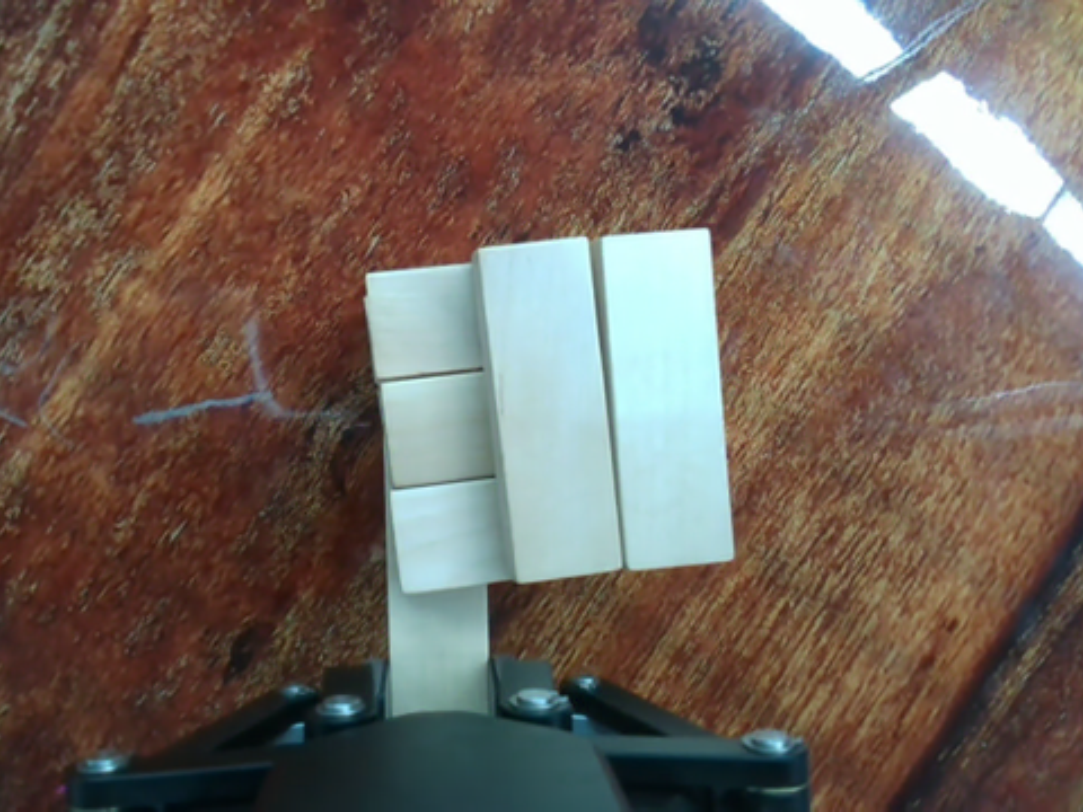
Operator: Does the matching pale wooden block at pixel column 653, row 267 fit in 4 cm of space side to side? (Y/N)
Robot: Y.
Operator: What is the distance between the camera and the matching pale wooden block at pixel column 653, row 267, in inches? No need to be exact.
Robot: 9 in or so.
